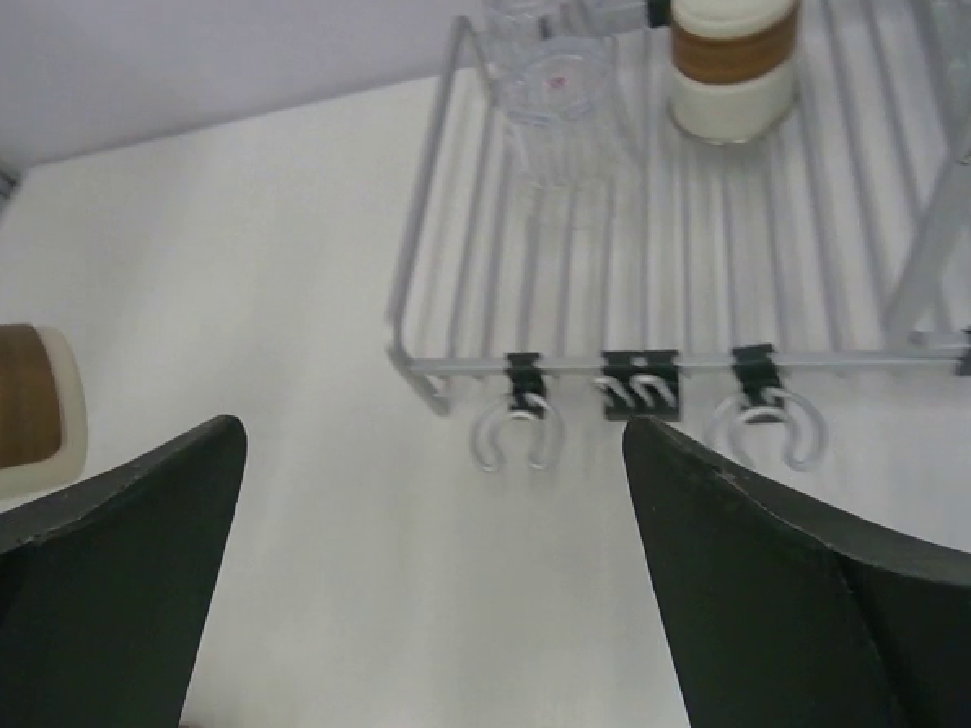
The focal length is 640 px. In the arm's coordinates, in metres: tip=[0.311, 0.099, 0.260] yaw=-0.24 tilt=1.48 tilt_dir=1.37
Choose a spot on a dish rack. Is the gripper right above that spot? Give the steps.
Dish rack: pixel (805, 248)
Spot straight below the gripper: (614, 621)
Offset right in the picture ≈ 0.151 m
Offset up in the picture ≈ 0.204 m
Picture right, in the arm's axes = (cos(yaw), sin(yaw)) = (cos(-0.24), sin(-0.24)) = (0.971, -0.238)
Picture up, in the arm's axes = (-sin(yaw), cos(yaw)) = (0.238, 0.971)
Move = offset right · picture right + offset up · picture up = 0.151 · (0.971, -0.238) + 0.204 · (0.238, 0.971) = (0.195, 0.162) m
New position = tip + move = (0.311, 0.099) + (0.195, 0.162) = (0.506, 0.261) m
Length of the move = √(0.195² + 0.162²) = 0.254 m
Lined up (within 0.02 m)? 0.254 ≥ 0.02, so no
